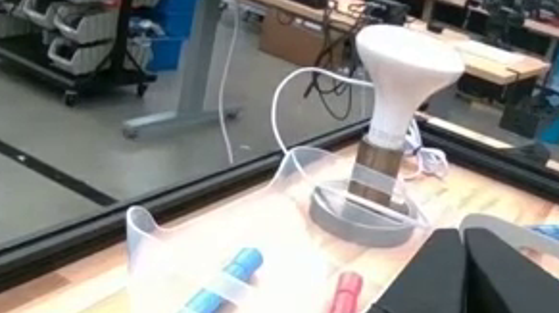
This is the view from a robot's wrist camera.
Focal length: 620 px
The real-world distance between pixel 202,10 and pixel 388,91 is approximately 264 cm.
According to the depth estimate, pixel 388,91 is 51 cm from the camera.
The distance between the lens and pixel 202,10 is 304 cm.
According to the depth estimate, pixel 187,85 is 317 cm from the camera.
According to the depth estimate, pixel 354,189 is 56 cm from the camera.
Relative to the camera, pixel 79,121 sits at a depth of 300 cm.
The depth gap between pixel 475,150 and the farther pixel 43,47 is 256 cm.
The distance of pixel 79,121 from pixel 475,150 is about 246 cm.
